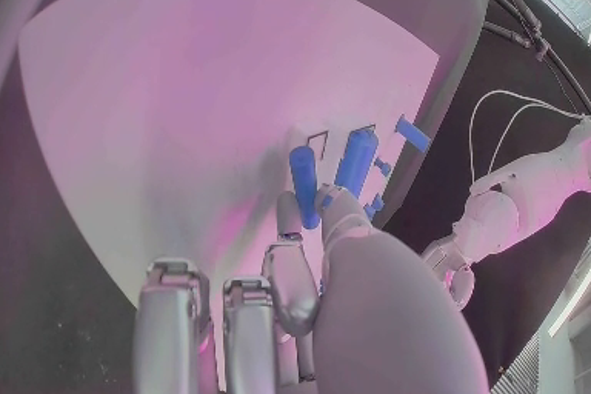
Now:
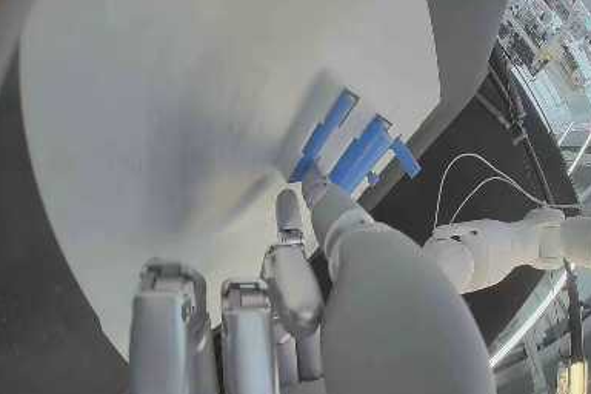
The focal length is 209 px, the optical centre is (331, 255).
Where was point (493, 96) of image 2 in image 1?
[503, 18]
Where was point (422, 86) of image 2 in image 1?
[405, 64]
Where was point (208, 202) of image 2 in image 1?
[239, 261]
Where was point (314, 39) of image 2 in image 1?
[267, 121]
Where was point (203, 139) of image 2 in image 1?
[219, 230]
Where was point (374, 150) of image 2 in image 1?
[360, 162]
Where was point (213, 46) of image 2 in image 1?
[198, 184]
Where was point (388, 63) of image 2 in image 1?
[351, 78]
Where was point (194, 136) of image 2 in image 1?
[212, 232]
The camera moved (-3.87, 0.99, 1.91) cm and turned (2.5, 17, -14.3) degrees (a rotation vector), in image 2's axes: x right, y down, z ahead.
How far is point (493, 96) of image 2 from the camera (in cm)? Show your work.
Same point in image 1: (503, 18)
Lens distortion: too large to triangulate
Depth by eye: about 52.5 cm
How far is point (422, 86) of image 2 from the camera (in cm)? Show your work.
Same point in image 1: (405, 64)
Lens distortion: too large to triangulate
Depth by eye: about 18.1 cm
